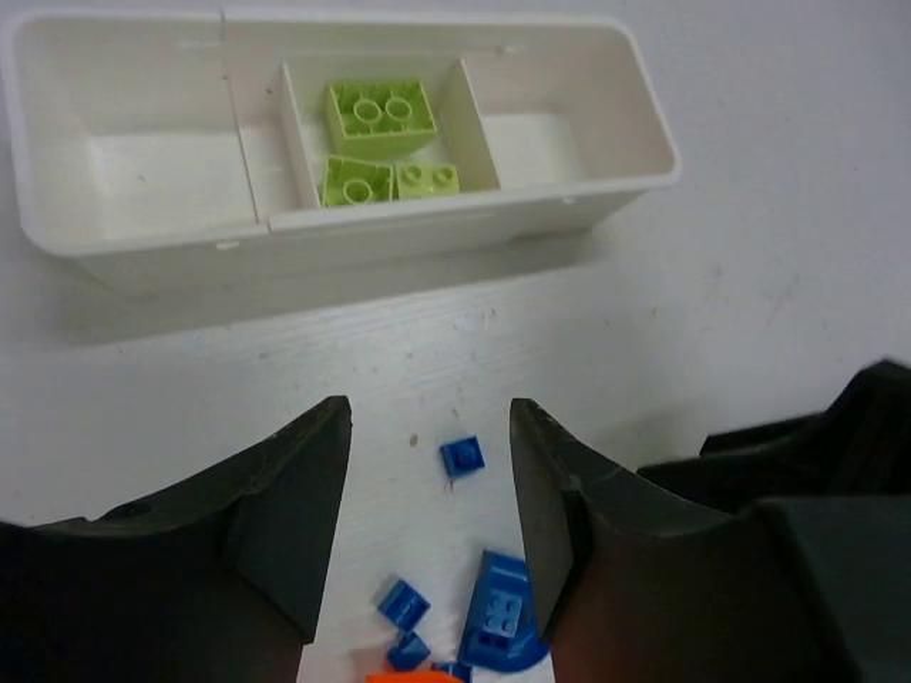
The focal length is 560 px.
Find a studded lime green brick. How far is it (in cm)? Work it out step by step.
Location: (416, 178)
Endpoints: (396, 180), (457, 180)
Span in pixels = 457 - 396 = 61 px
Actual span ≈ 2.9 cm
Depth = focal length · actual span / span in pixels = 560 · 2.9 / 61 = 26.6 cm
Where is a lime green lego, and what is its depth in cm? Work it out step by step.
Location: (380, 120)
Endpoints: (328, 120), (433, 120)
Span in pixels = 433 - 328 = 105 px
Actual span ≈ 5.1 cm
Depth = focal length · actual span / span in pixels = 560 · 5.1 / 105 = 27.2 cm
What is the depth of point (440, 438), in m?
0.265
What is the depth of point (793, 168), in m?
0.395
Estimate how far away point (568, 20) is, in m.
0.275
